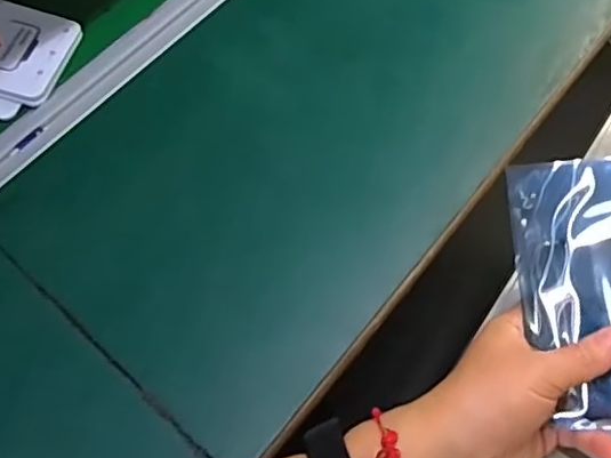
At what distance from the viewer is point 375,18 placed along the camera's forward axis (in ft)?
1.705

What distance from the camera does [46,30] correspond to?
55.5cm

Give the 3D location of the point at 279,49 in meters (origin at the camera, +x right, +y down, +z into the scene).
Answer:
(-0.020, -0.149, 0.509)

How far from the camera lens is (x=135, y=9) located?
57.4 centimetres

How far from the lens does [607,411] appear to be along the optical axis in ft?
1.129

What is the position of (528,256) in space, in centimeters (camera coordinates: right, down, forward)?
(13.1, 1.4, 36.8)

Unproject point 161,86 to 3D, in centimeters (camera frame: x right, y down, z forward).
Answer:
(-11.4, -11.8, 51.5)

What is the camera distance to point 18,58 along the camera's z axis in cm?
54.1

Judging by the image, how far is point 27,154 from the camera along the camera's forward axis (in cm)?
52.0

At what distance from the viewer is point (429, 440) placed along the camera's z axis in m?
0.333

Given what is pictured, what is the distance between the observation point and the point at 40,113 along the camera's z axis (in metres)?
0.534

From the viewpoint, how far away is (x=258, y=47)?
51.1 cm
